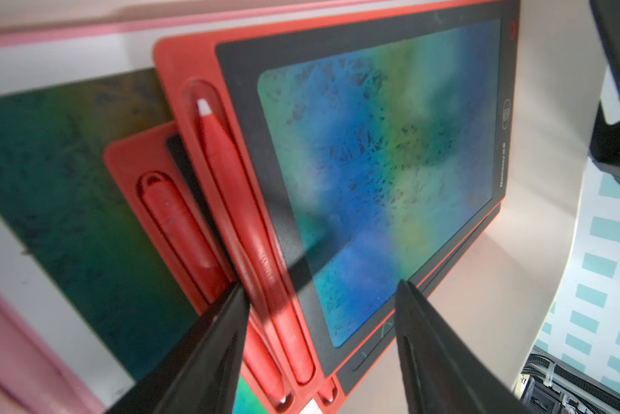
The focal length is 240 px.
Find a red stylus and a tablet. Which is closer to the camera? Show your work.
Red stylus: pixel (219, 147), depth ≈ 7.6 cm
Tablet: pixel (367, 105), depth ≈ 10.3 cm
Compare the depths: 7.6 < 10.3
Closer to the camera: red stylus
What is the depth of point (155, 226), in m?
0.08
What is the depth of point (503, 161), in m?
0.20
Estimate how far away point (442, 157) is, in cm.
14.5
